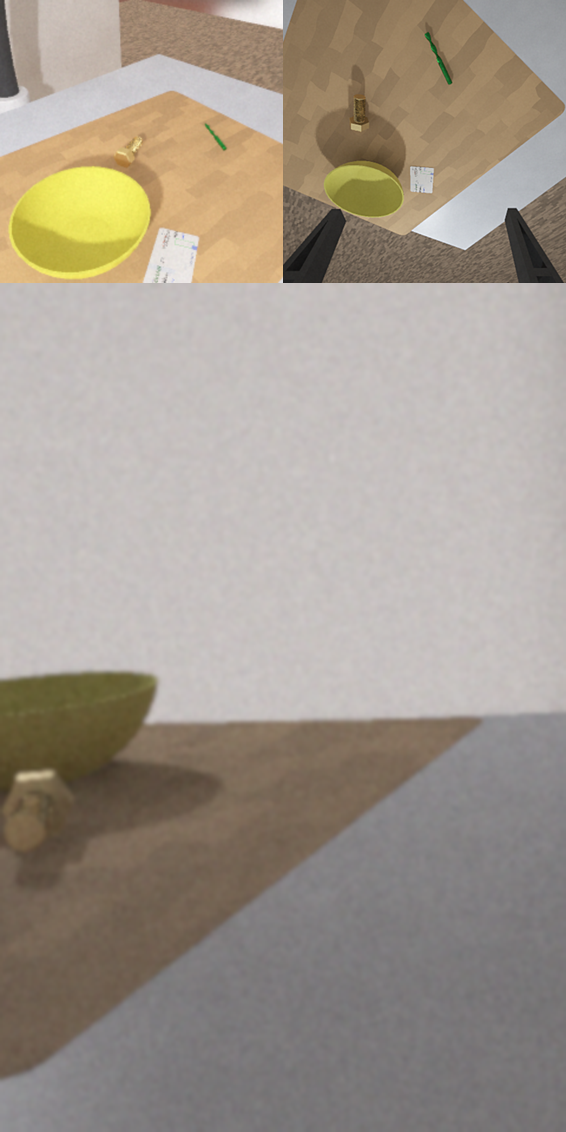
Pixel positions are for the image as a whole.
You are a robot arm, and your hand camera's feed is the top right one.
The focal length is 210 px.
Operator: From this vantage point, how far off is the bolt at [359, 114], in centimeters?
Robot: 39.7 centimeters
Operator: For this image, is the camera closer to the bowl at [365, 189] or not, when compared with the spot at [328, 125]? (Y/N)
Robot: N
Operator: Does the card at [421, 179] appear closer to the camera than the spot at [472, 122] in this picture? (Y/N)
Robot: N
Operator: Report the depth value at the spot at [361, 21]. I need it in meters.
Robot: 0.327 meters
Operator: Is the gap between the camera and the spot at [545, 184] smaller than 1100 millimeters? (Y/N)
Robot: Y
